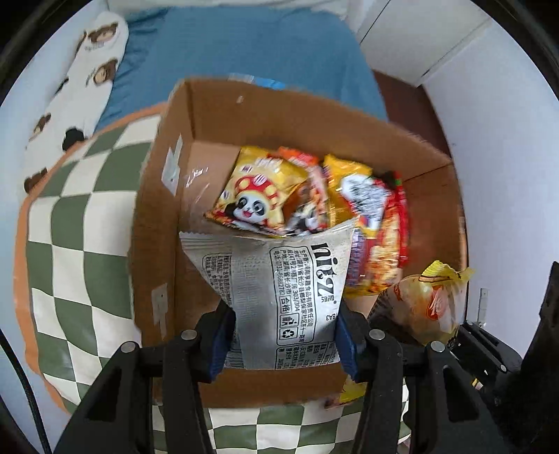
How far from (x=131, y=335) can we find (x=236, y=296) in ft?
0.681

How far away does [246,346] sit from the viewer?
0.093m

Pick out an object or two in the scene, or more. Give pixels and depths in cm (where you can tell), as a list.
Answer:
- grey-white snack packet (276, 283): 9.3 cm
- bear-print pillow (80, 87)
- open cardboard box (157, 216): 15.0 cm
- blue bed sheet (244, 52): 66.3 cm

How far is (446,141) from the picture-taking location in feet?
4.987

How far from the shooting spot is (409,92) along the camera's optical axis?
154.2 centimetres

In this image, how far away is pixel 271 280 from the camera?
93 mm

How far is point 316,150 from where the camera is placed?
0.780 feet

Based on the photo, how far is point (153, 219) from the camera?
0.464 ft

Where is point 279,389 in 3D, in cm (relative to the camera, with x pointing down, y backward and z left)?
(13.1, -14.0, -0.2)

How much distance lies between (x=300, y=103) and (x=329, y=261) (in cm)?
14.0

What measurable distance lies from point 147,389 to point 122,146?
29.1 cm

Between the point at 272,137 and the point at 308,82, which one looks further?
the point at 308,82

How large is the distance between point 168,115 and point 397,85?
7.635ft

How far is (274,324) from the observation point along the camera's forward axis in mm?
91

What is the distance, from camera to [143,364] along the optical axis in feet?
0.190

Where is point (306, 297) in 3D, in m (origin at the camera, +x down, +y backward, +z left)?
(0.030, -0.093, -0.014)

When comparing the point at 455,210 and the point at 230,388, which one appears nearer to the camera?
the point at 230,388

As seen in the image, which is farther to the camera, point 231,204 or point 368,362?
point 231,204
